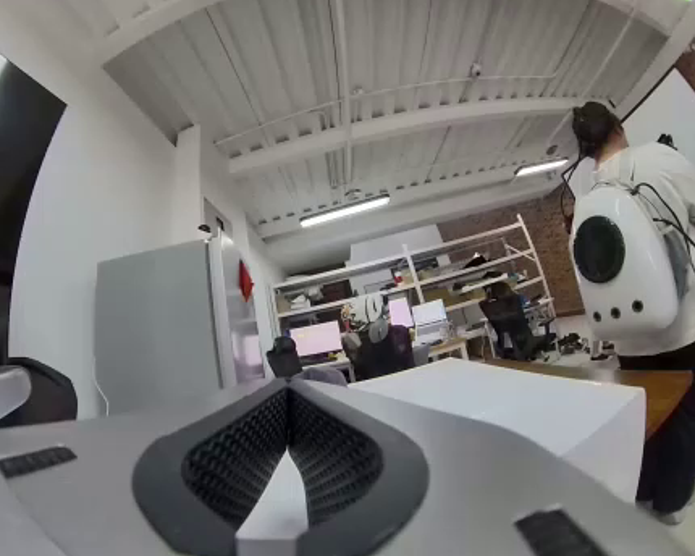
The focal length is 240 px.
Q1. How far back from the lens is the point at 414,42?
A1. Relative to the camera, the point at 414,42 sits at a depth of 144 centimetres.

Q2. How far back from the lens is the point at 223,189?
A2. Relative to the camera, the point at 223,189 sits at a depth of 183 centimetres.

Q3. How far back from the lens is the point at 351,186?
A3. Relative to the camera, the point at 351,186 sits at a depth of 321 centimetres.

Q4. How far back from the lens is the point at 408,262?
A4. Relative to the camera, the point at 408,262 sits at a depth of 363 centimetres.

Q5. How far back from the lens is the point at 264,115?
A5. Relative to the camera, the point at 264,115 sits at a depth of 171 centimetres.

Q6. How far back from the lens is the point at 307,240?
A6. Relative to the camera, the point at 307,240 sits at a depth of 376 centimetres.

